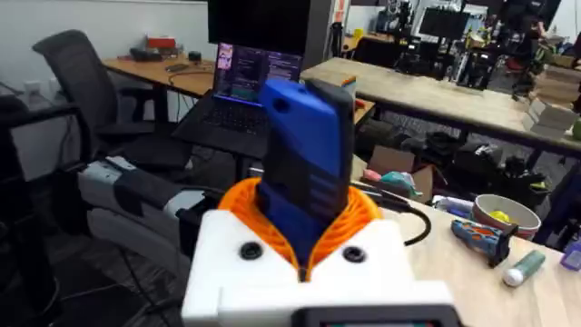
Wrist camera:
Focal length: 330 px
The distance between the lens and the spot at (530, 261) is 0.66m.
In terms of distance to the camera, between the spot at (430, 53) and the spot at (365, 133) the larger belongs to the spot at (430, 53).
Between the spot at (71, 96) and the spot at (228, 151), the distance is 0.83m.
